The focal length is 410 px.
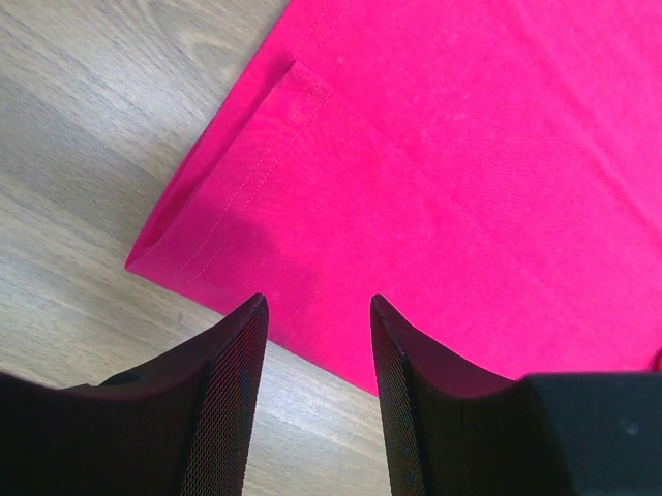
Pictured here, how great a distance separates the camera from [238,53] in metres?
0.179

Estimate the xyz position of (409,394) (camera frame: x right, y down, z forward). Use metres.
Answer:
(0.012, 0.023, 0.066)

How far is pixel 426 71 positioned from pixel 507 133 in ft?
0.222

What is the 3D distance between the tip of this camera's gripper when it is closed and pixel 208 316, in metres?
0.074

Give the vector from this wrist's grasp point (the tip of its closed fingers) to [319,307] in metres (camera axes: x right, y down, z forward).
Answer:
(-0.001, 0.010, 0.067)

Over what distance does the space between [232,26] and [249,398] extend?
15.5cm

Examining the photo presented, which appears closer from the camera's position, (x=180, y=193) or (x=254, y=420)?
(x=180, y=193)

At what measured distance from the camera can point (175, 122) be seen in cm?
17.5

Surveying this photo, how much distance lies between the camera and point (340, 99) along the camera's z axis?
19.9 cm

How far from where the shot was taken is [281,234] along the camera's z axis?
200mm

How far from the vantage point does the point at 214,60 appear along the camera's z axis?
0.576 feet

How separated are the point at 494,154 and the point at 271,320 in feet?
0.538

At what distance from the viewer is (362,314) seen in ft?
0.747

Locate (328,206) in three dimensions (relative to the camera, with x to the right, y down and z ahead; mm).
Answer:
(-3, -24, 207)

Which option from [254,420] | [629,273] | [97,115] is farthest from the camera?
[629,273]

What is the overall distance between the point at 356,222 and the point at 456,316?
0.096m

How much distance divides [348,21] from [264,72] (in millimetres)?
50

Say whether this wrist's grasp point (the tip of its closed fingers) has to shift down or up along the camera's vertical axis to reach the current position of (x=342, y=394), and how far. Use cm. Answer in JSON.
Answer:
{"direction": "down", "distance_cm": 6.4}

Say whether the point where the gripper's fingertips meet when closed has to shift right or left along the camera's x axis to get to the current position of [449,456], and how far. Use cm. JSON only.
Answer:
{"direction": "right", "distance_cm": 2.2}

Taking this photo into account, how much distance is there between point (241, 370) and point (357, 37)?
0.553 ft

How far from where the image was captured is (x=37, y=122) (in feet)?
0.511

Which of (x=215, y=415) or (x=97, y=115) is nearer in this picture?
(x=215, y=415)

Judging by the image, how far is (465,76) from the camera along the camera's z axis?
225mm

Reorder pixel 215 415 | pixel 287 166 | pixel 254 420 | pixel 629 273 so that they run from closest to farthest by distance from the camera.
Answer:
pixel 215 415 < pixel 287 166 < pixel 254 420 < pixel 629 273

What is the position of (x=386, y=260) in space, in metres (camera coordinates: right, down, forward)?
(0.029, 0.004, 0.227)

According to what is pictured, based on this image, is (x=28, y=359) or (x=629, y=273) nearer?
(x=28, y=359)

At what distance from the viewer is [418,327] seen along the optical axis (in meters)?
0.246
